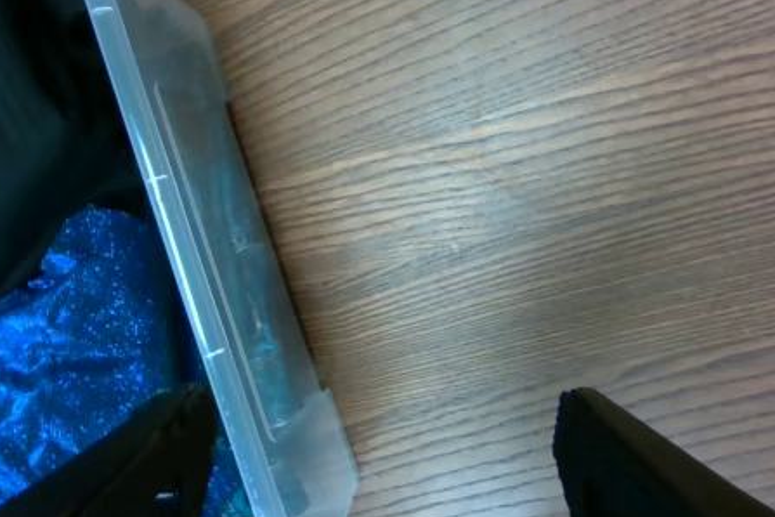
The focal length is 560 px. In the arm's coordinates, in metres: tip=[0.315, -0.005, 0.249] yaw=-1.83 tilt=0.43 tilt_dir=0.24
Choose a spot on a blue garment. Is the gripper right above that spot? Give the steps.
Blue garment: pixel (70, 361)
Going straight down, the gripper lands at: (475, 244)
Error right in the image ≈ -0.190 m
Error up in the image ≈ -0.050 m
Image right, in the arm's axes = (cos(yaw), sin(yaw)) = (cos(-1.83), sin(-1.83)) = (-0.256, -0.967)
Image up, in the arm's axes = (-sin(yaw), cos(yaw)) = (0.967, -0.256)
Move = error right × image right + error up × image up = -0.190 × (-0.256, -0.967) + (-0.050) × (0.967, -0.256) = (0.000, 0.197) m
Target = tip + move = (0.315, -0.005) + (0.000, 0.197) = (0.315, 0.192) m
Length of the move = √(0.000² + 0.197²) = 0.197 m
Lined up (within 0.02 m)? 0.197 ≥ 0.02, so no
